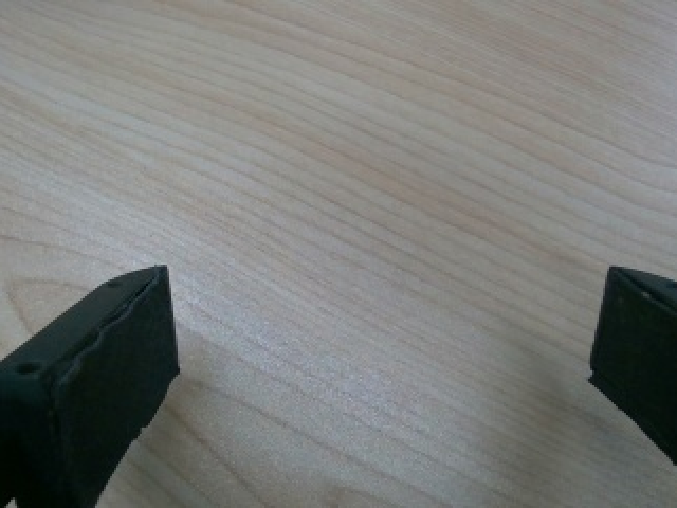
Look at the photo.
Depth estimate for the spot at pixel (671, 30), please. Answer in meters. 0.170 meters
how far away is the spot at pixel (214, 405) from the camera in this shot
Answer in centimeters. 9.9 centimeters
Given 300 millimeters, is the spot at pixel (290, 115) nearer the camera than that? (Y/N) Y
